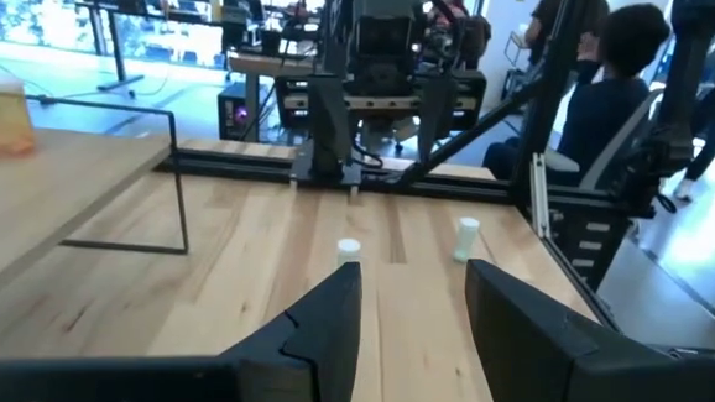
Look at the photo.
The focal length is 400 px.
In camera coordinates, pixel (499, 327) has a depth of 0.08 metres.
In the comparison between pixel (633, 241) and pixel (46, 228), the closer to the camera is pixel (46, 228).
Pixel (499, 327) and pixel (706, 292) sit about 2.94 metres from each other.
